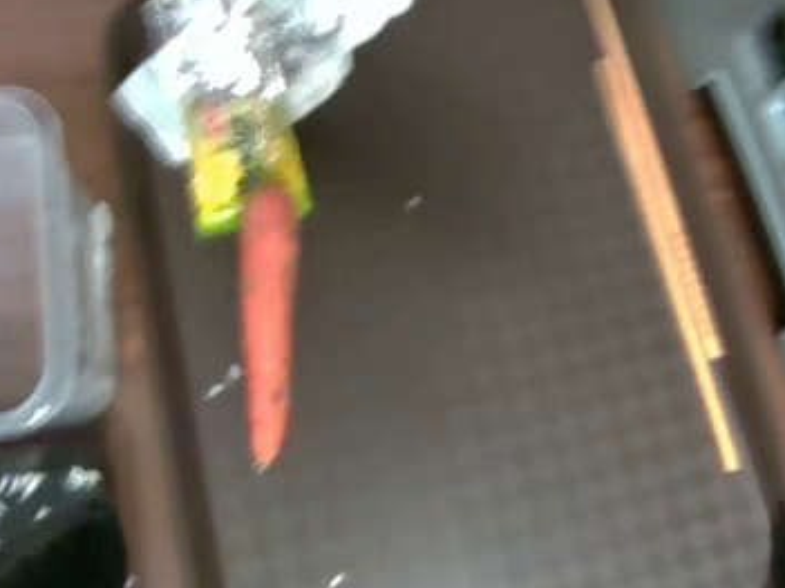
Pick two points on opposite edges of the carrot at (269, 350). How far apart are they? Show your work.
Actual span ≈ 13.6 cm
Opposite edges: (269, 184), (269, 463)
Apparent span = 463 - 184 = 279 px
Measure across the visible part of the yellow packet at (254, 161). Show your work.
Actual span ≈ 5.5 cm
Opposite edges: (189, 174), (297, 154)
Apparent span = √((297 - 189)² + (174 - 154)²) = 110 px
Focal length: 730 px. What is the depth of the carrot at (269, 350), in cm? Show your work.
Depth = focal length × actual span / apparent span = 730 × 13.6 / 279 = 35.6 cm
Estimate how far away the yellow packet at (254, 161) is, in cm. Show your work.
Depth = focal length × actual span / apparent span = 730 × 5.5 / 110 = 36.5 cm
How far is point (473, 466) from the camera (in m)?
0.36
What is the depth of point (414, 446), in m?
0.36
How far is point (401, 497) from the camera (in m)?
0.35
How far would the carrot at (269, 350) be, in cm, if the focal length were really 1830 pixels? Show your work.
Depth = focal length × actual span / apparent span = 1830 × 13.6 / 279 = 89.2 cm
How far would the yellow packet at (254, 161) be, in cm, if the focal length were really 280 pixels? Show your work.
Depth = focal length × actual span / apparent span = 280 × 5.5 / 110 = 14.0 cm
